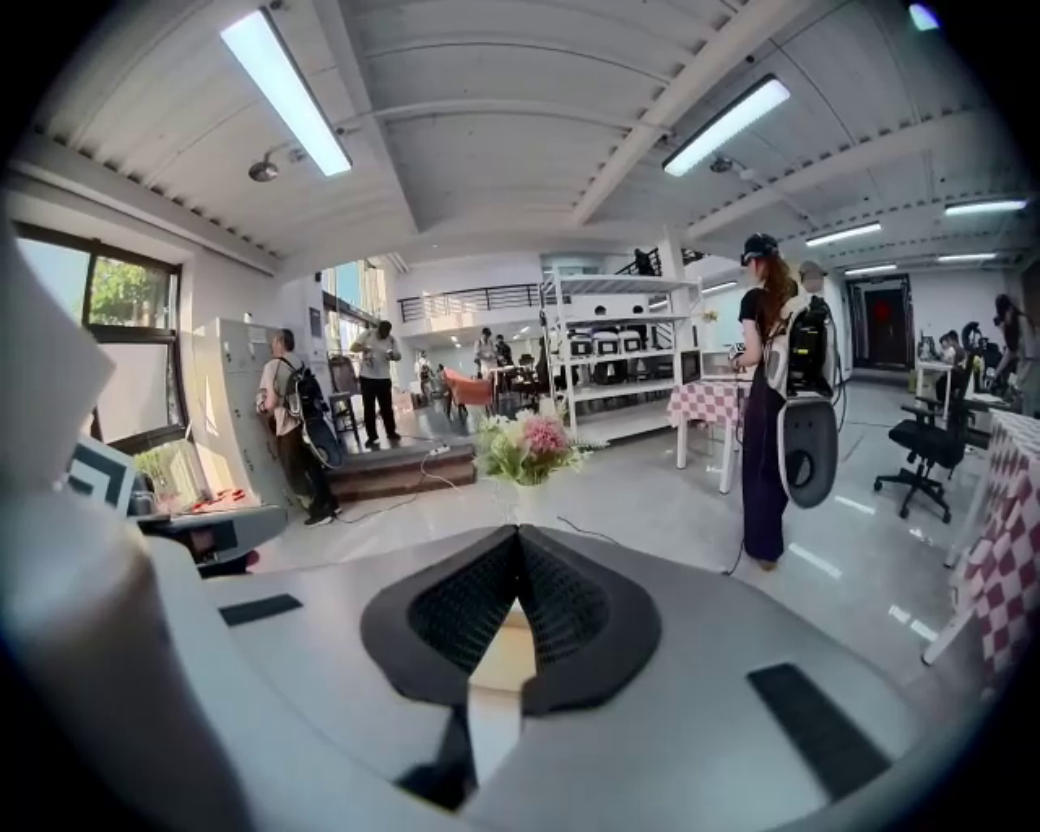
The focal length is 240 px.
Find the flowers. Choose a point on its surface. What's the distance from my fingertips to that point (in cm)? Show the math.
Where the fingertips would meet: pixel (507, 524), depth ≈ 10.7 cm
Flowers: pixel (522, 444), depth ≈ 34.1 cm
Forward = object depth − fingertip depth = 34.1 − 10.7 = 23.4 cm
Right of the fingertips ≈ 0.7 cm
Down from the fingertips ≈ -0.4 cm
Total distance = √(forward² + right² + down²) = √(23.4² + 0.7² + (-0.4)²) = 23.4 cm
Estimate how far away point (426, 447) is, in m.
2.68
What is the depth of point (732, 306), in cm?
407.6
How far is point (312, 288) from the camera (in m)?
2.89
